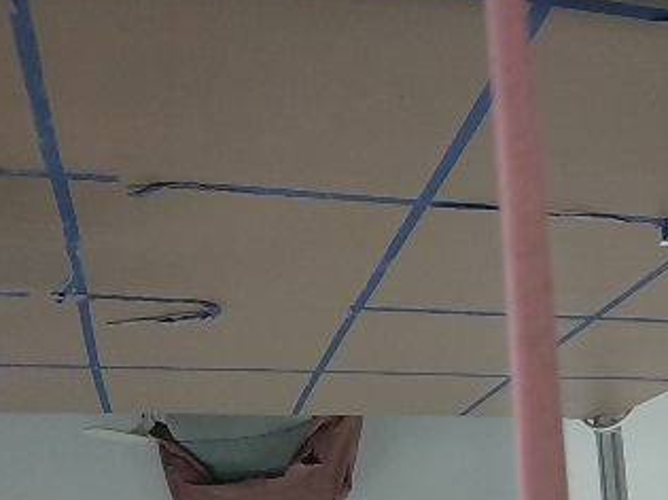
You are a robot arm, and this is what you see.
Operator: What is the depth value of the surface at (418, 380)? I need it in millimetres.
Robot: 1164 millimetres
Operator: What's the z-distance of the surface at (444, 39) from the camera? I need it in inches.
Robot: 19.7 inches
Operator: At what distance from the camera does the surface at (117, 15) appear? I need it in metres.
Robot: 0.490 metres
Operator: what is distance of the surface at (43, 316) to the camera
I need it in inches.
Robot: 35.9 inches
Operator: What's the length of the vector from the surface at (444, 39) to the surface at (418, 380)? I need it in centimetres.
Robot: 71.3 centimetres
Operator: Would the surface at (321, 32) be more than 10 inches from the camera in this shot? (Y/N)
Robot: Y
